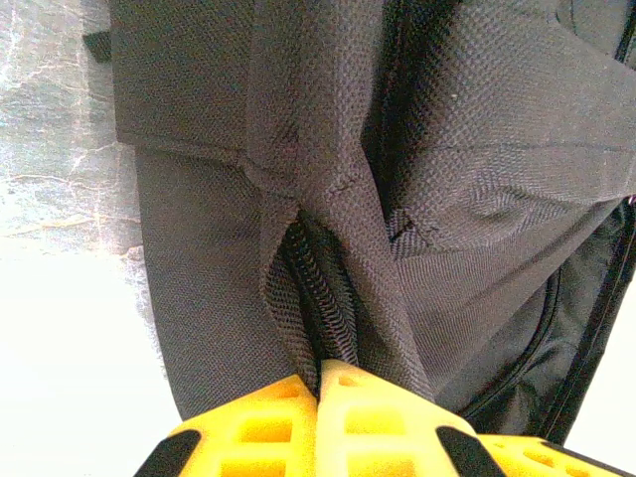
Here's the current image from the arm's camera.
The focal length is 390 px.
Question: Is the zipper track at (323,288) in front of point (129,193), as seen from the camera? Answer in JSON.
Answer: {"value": true}

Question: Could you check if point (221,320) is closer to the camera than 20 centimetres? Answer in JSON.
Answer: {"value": true}

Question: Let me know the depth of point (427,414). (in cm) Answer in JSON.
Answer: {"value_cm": 6.7}

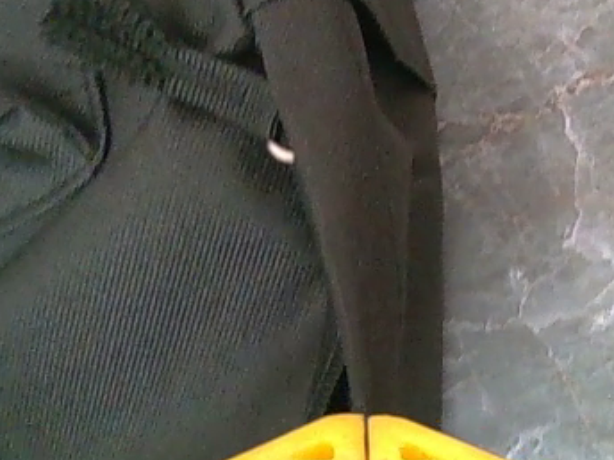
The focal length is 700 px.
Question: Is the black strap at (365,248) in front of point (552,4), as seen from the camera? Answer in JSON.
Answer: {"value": true}

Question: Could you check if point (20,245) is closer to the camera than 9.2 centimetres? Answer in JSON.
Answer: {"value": false}

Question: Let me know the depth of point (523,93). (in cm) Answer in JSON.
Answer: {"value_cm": 19.3}

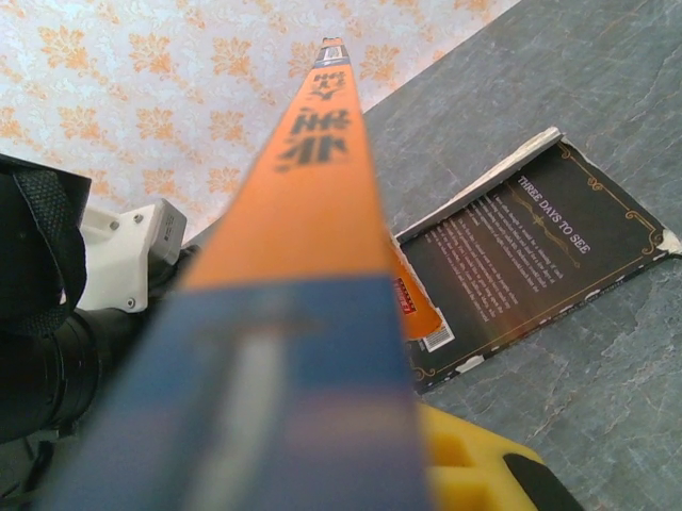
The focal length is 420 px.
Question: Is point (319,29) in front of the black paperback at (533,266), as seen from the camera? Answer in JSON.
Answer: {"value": false}

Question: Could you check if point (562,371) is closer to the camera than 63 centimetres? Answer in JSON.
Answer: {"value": true}

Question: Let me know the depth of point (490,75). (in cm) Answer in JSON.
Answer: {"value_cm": 46.7}

